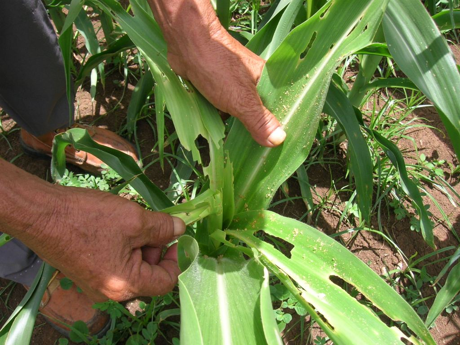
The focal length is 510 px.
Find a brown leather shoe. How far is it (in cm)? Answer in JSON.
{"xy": [73, 153], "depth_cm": 109.6}
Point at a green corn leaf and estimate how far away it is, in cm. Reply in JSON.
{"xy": [355, 146], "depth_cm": 86.9}
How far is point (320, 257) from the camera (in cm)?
72.0
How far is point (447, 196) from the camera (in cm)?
109.2
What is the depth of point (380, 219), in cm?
105.5
